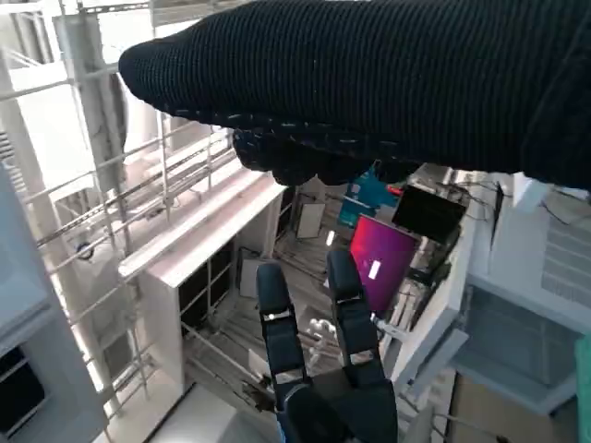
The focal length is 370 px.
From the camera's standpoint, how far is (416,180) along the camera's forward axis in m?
2.228

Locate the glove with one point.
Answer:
[369,82]
